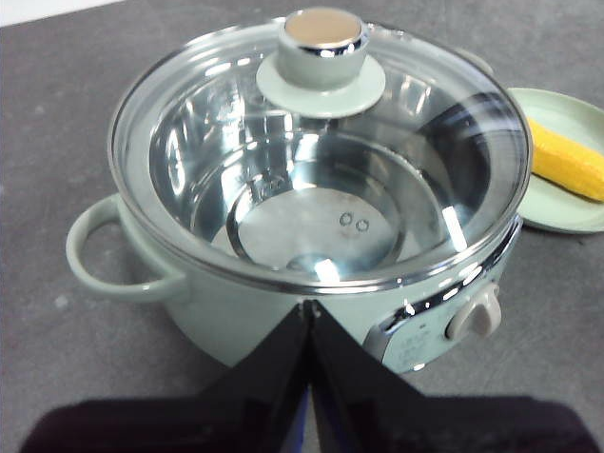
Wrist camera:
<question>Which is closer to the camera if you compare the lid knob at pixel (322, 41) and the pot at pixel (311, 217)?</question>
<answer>the lid knob</answer>
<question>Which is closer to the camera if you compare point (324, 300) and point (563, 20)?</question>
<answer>point (324, 300)</answer>
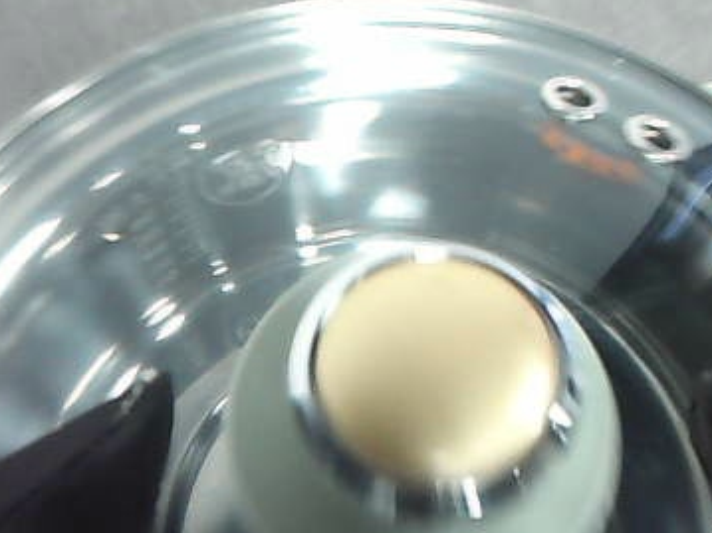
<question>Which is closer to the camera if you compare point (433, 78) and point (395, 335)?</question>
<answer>point (395, 335)</answer>
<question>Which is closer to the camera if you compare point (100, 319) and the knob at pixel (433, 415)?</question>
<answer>the knob at pixel (433, 415)</answer>
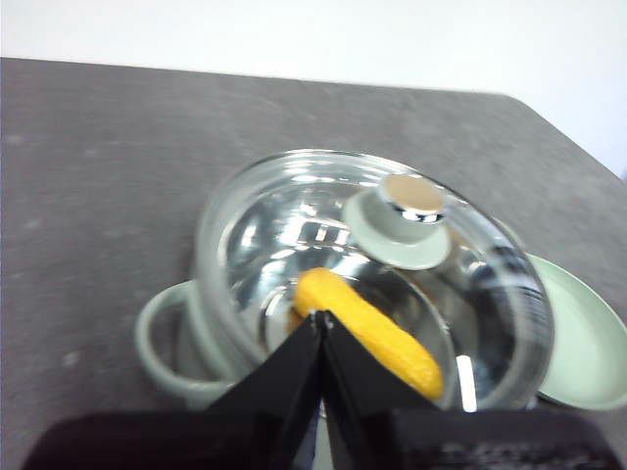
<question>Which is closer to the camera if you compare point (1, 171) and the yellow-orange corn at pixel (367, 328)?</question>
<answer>the yellow-orange corn at pixel (367, 328)</answer>
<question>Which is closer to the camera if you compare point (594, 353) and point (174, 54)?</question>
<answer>point (594, 353)</answer>
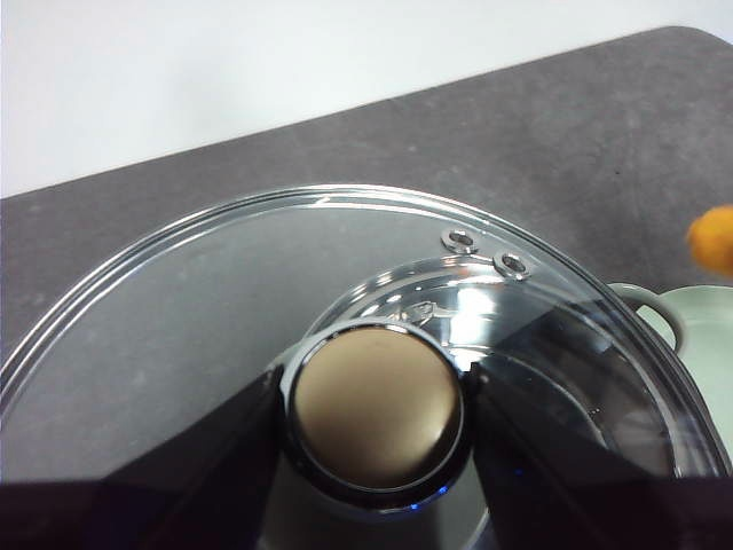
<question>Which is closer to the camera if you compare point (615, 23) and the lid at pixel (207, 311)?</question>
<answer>the lid at pixel (207, 311)</answer>
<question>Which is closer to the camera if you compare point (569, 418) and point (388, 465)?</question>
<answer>point (388, 465)</answer>
